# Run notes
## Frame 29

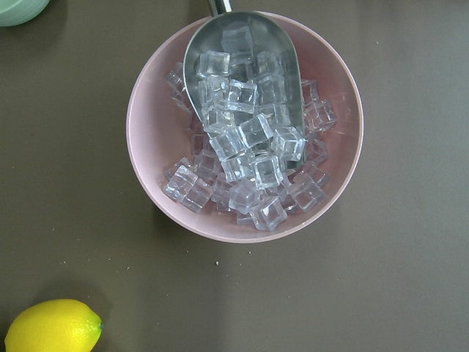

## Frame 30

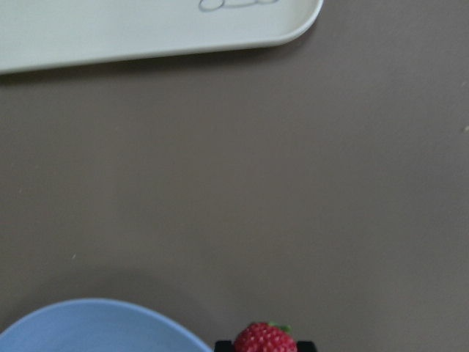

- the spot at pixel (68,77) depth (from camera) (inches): 10.8
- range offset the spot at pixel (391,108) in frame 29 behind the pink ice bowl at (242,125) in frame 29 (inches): 3.4
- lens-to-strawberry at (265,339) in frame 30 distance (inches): 5.2
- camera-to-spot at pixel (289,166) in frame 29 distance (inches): 11.8
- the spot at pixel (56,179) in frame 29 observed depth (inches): 15.4
